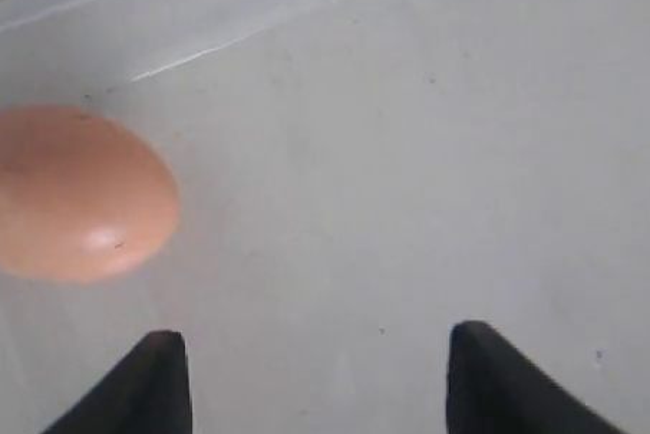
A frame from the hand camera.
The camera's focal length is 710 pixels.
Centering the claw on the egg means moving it 5.7 cm to the left and 1.7 cm up.
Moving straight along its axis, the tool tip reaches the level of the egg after 4.7 cm.
